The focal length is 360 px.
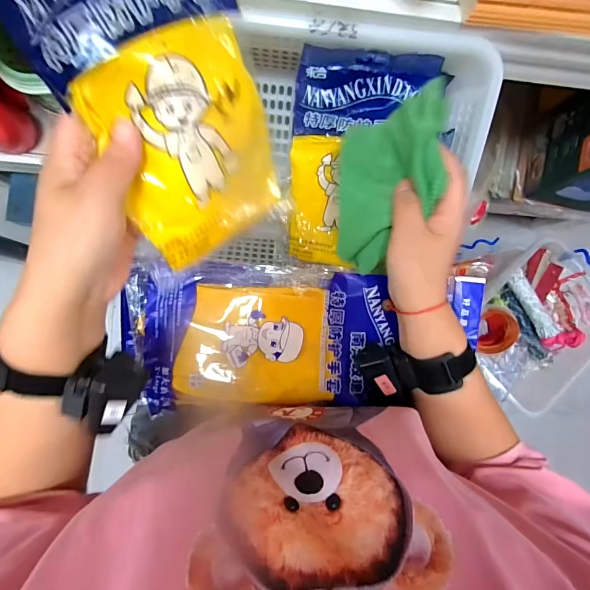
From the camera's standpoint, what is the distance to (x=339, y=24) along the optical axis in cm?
31.8

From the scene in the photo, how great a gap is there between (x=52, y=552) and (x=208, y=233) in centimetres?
21.0

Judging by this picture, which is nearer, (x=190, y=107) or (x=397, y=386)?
(x=190, y=107)

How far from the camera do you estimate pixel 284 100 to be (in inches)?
14.61

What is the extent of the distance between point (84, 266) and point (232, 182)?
12.1 centimetres

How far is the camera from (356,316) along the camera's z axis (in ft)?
1.256

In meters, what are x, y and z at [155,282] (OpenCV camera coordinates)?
(-0.140, -0.012, 0.362)

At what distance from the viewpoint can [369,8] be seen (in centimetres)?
31.5

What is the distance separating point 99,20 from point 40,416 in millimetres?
257

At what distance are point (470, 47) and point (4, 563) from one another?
507 mm

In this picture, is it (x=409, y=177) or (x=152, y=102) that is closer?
(x=152, y=102)

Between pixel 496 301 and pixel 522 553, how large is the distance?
25.40 inches

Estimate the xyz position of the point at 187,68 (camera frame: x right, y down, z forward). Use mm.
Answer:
(-64, -135, 216)

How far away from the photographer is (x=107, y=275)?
0.762 ft

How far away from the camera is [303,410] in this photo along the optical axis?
31.1 cm

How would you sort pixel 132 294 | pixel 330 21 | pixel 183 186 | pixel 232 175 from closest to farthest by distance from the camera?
pixel 183 186, pixel 232 175, pixel 330 21, pixel 132 294

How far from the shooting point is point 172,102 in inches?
8.56

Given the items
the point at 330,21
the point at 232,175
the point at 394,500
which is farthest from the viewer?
the point at 330,21

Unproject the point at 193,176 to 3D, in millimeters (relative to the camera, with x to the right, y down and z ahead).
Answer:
(-70, -81, 248)

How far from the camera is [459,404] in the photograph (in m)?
0.322

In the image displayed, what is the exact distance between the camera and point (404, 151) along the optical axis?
0.298 meters

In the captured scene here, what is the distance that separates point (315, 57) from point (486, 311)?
1.909ft

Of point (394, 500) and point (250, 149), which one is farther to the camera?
point (250, 149)
